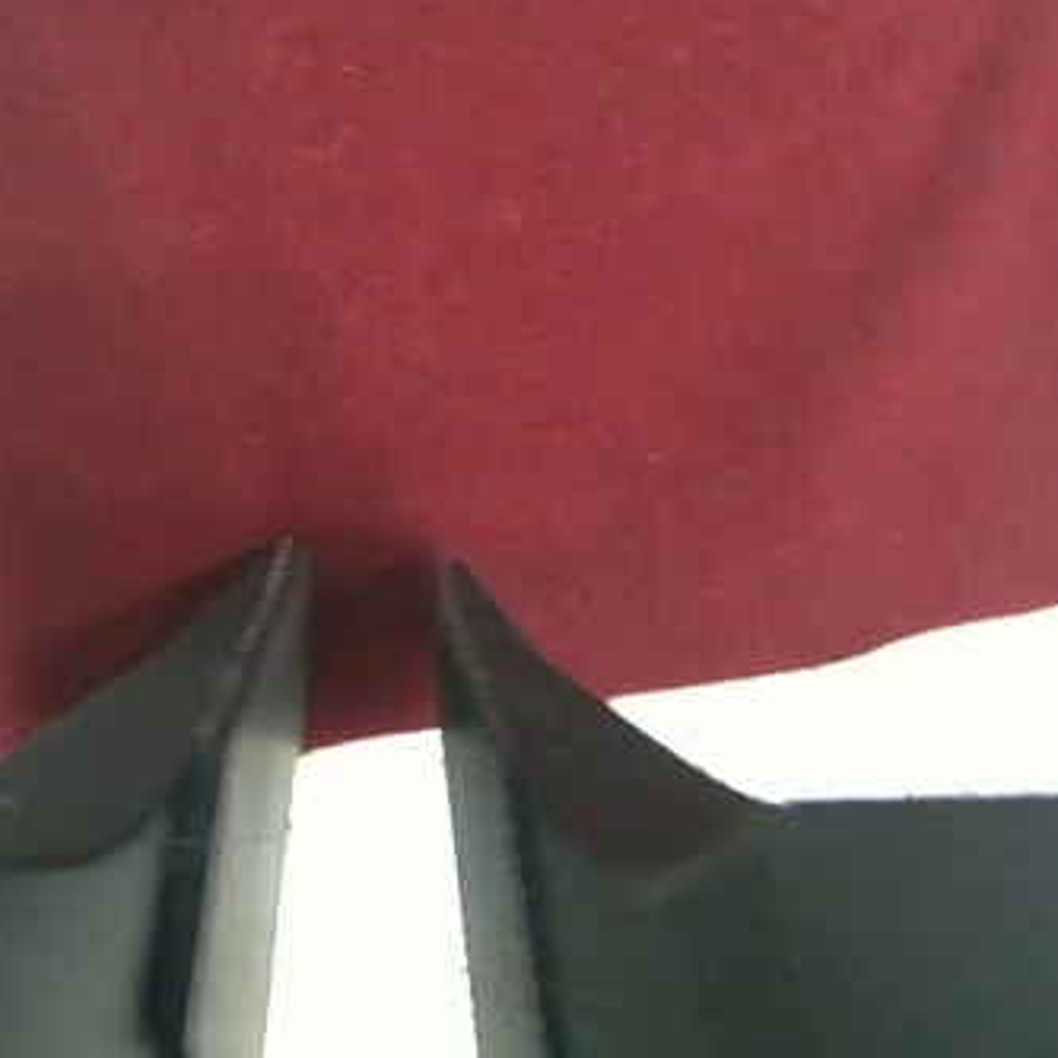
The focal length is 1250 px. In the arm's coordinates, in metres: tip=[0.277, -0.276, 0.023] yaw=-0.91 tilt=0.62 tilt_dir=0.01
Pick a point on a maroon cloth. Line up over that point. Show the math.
Maroon cloth: pixel (745, 154)
Going straight down, the gripper lands at: (330, 552)
Gap right in the picture ≈ 0.056 m
Gap up in the picture ≈ 0.046 m
Picture right, in the arm's axes = (cos(yaw), sin(yaw)) = (cos(-0.91), sin(-0.91)) = (0.614, -0.790)
Picture up, in the arm's axes = (-sin(yaw), cos(yaw)) = (0.790, 0.614)
Move = gap right · picture right + gap up · picture up = 0.056 · (0.614, -0.790) + 0.046 · (0.790, 0.614) = (0.071, -0.016) m
Target = tip + move = (0.277, -0.276) + (0.071, -0.016) = (0.348, -0.292) m
Length of the move = √(0.071² + (-0.016)²) = 0.073 m
Lined up to begin with (within 0.02 m)? 0.073 ≥ 0.02, so no
